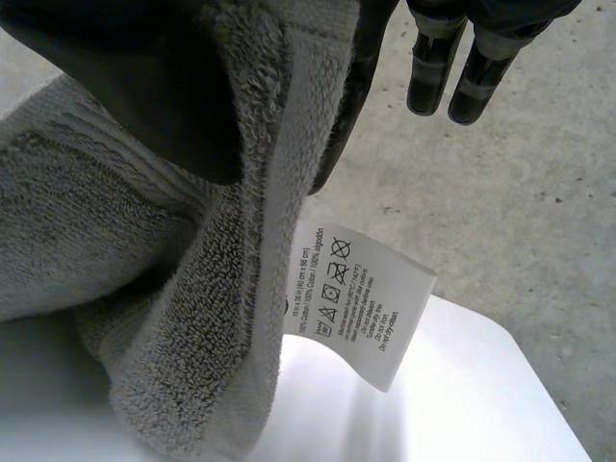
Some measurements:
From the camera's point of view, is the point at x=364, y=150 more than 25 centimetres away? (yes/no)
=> Yes.
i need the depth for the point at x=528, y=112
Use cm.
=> About 55.4 centimetres.
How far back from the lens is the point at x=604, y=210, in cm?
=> About 55.0 centimetres.
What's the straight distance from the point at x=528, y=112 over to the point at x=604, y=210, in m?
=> About 0.182 metres.
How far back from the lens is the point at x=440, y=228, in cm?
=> About 61.2 centimetres.
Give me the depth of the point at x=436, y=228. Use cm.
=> About 61.3 centimetres.
